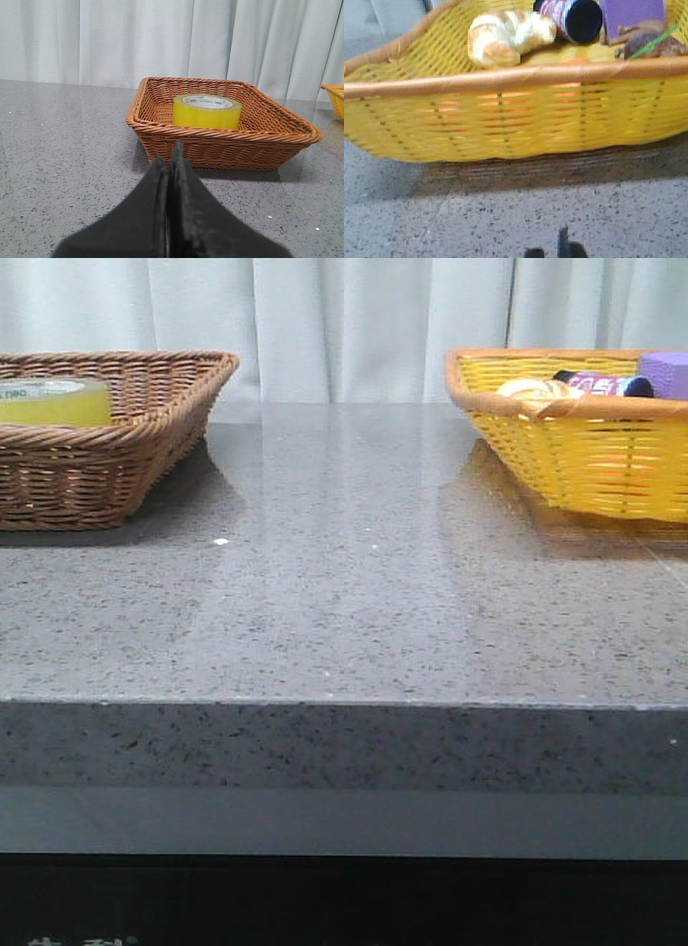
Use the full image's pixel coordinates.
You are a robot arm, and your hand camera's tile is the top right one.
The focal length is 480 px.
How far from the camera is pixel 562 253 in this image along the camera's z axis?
10.9 cm

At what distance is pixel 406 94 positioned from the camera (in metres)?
0.265

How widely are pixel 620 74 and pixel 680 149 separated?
9.9cm

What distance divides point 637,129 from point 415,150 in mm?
136

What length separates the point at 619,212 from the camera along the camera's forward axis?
25.7cm

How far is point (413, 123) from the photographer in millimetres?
284

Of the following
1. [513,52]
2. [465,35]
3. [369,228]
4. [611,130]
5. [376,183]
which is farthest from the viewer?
[465,35]

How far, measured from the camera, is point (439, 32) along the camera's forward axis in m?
0.507

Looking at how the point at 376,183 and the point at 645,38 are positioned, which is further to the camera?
the point at 645,38

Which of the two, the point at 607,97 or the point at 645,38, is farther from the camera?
the point at 645,38

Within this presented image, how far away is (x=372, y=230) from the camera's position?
0.292 m

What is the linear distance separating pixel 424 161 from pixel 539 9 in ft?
0.967

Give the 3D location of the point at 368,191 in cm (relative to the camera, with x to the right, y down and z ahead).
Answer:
(-10.1, 4.3, 33.7)

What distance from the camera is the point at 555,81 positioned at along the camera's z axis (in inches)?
9.71

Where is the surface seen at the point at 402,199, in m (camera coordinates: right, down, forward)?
(-0.074, 0.046, 0.317)

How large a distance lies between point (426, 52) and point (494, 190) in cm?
21.3

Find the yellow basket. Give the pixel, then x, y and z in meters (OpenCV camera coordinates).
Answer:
(531, 105), at (0.009, -0.013, 0.261)

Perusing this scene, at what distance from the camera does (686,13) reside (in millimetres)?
480
